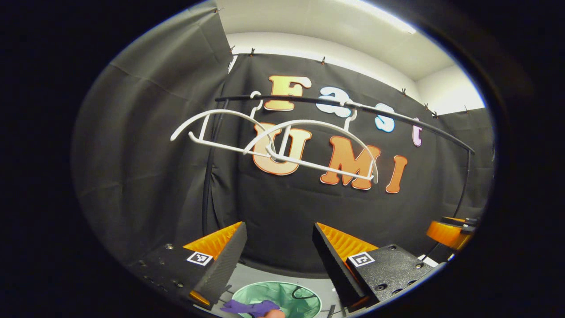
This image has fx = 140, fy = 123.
The estimated depth of point (318, 91) from the camera is 82.5 centimeters.
The photo places point (337, 104) at a depth of 30.5 centimeters.
The distance from point (308, 260) to point (337, 104) is 115.6 centimeters.
Measured from the camera, point (337, 108) is 78.0 centimeters away.
From the lens, point (313, 99) is about 32.8 centimeters away.
